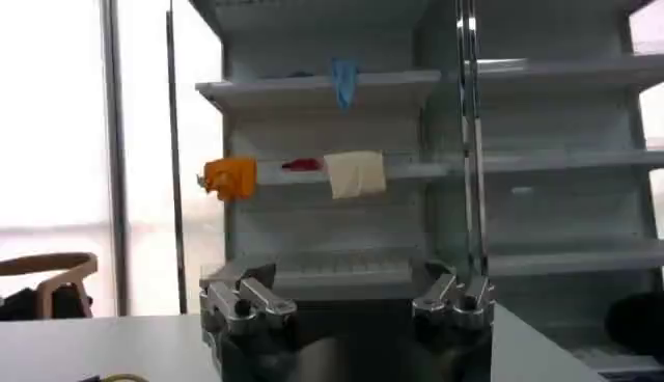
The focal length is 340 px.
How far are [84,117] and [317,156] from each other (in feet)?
4.424

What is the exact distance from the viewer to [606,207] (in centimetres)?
149.4

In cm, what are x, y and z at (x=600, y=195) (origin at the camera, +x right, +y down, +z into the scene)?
(115.9, -0.9, 149.3)

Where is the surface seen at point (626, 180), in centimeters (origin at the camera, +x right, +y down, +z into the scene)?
(127.1, -7.7, 149.1)

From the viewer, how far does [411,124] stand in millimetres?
1570

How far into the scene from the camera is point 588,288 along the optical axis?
1358 mm

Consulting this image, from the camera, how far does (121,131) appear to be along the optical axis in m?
1.844

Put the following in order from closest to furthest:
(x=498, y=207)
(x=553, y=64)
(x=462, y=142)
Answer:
(x=462, y=142) → (x=553, y=64) → (x=498, y=207)

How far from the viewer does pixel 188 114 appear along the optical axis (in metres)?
1.808

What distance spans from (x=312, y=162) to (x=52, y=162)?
1.577 metres

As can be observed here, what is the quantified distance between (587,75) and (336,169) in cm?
100.6

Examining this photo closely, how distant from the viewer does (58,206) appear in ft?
6.164

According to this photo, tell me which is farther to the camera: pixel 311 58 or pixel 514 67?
pixel 311 58

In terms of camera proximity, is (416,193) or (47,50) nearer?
(416,193)

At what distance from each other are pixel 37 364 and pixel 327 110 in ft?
4.201

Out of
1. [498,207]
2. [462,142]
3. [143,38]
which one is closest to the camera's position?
[462,142]

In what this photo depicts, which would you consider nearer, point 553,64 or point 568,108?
point 553,64

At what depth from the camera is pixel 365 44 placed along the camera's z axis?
5.211ft

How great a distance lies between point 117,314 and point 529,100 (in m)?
2.314

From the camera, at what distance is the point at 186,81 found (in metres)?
1.805

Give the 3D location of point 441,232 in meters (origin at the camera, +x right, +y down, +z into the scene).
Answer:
(0.417, 0.135, 1.360)

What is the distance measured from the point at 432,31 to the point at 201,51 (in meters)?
1.190

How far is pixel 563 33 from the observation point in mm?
1462
